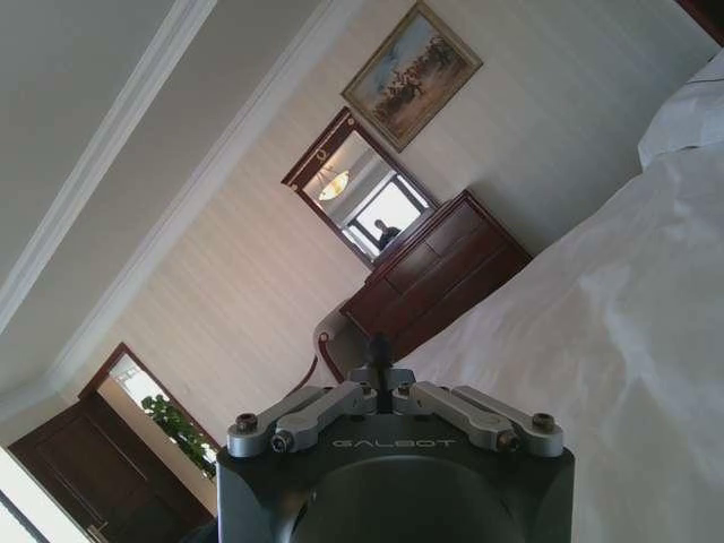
Q1. Find the depth of the point at (205, 135). Answer in feet. A rough figure will do.
A1. The depth is 11 ft.

Q2. Distance of the point at (164, 223) from the lens, in feet? A rough figure will do.
A2. It's roughly 13 ft from the lens.

Q3. Which is nearest the camera out of the point at (294, 350) and the point at (442, 149)?
A3. The point at (442, 149) is nearer.

Q4. From the camera's point of view, which is nearer: the point at (546, 244) or the point at (151, 378)?
A4. The point at (546, 244) is nearer.

Q5. Given 7 ft, is the point at (158, 381) nearer the camera than that? Answer yes or no.
A5. no

